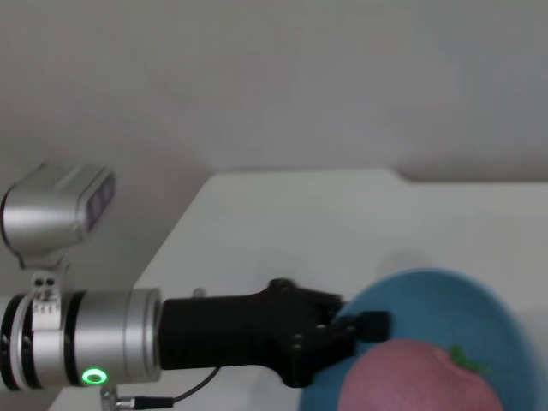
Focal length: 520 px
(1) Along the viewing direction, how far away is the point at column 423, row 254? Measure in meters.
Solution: Approximately 0.553 m.
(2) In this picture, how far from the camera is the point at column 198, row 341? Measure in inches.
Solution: Approximately 13.6 in.
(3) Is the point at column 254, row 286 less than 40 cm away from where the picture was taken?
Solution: No.
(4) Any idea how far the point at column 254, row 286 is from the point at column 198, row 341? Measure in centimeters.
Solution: Approximately 27.4 cm.
